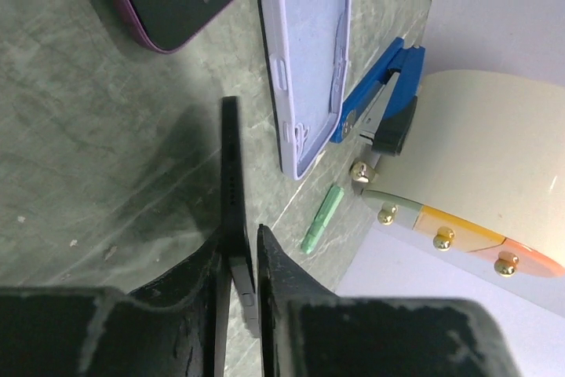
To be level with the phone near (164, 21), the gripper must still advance 2.4 centimetres.
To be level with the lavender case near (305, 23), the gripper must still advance 11.1 centimetres.
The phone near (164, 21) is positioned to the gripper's left.
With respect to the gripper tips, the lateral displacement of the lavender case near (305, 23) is 3.1 centimetres right.
